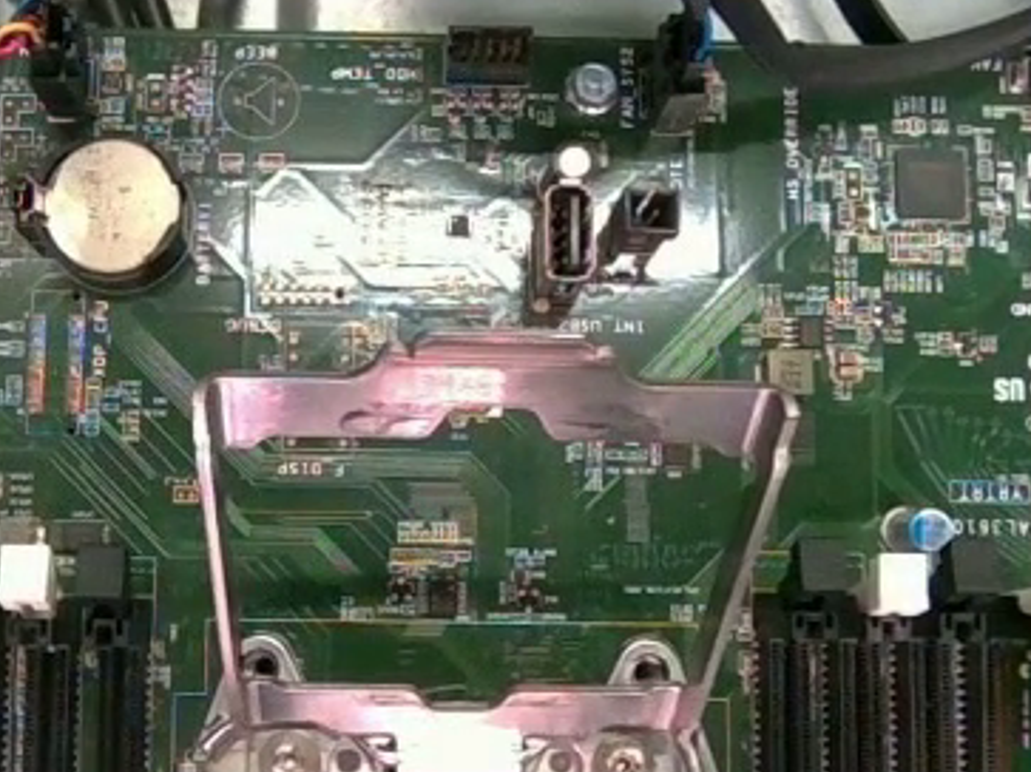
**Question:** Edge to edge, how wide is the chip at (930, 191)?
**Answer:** around 1.1 cm

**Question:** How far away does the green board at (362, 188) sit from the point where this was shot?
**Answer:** around 16.9 cm

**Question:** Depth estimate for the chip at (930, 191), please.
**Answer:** around 17.0 cm

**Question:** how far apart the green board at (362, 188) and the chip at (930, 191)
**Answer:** around 8.6 cm

